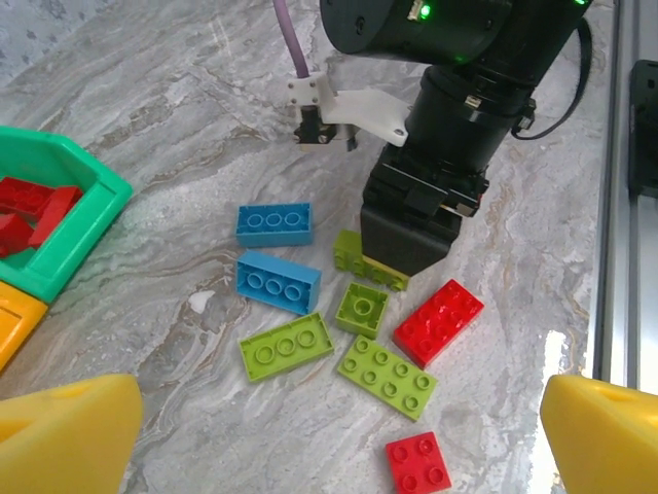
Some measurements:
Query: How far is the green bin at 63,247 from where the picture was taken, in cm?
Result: About 31.8 centimeters from the camera.
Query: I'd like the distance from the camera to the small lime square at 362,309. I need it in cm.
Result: 30.2 centimeters, roughly.
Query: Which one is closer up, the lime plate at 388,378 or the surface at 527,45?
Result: Pretty sure it's the surface at 527,45.
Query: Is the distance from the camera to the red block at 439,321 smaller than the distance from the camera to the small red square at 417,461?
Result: no
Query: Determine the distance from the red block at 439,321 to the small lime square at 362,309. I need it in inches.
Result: The distance is about 2.2 inches.
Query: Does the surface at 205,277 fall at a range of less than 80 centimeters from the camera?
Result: yes
